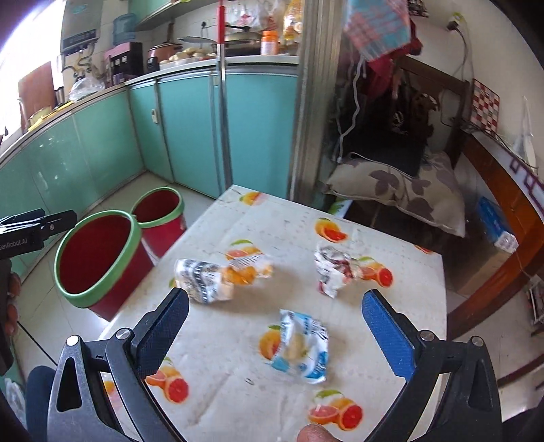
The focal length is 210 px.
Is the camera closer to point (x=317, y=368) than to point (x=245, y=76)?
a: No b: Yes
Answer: b: Yes
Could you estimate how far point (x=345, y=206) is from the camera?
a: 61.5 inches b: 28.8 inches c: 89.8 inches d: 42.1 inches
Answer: b: 28.8 inches
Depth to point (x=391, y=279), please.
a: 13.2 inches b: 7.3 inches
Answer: a: 13.2 inches
